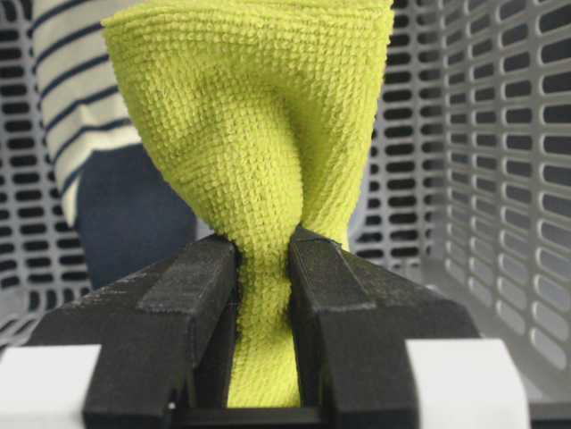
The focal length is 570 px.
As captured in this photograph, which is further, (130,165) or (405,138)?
(405,138)

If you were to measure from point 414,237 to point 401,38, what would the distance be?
0.155 m

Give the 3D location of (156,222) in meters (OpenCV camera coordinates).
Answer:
(-0.067, 0.006, 0.321)

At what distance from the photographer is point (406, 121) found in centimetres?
42.8

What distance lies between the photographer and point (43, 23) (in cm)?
29.1

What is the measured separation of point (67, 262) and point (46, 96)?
0.189m

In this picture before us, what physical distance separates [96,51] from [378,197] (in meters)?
0.246

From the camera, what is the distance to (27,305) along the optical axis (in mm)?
429

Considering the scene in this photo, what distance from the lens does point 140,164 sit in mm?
305

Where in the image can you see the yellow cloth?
(260, 134)

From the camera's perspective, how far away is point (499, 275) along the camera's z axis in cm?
34.5

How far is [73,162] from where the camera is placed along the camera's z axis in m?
0.292

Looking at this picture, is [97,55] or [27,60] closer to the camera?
[97,55]

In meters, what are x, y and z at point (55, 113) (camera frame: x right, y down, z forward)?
(-0.112, -0.050, 0.291)

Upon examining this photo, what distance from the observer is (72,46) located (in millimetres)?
283

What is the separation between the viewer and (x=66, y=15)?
0.283m

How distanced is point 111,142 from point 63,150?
0.094 ft
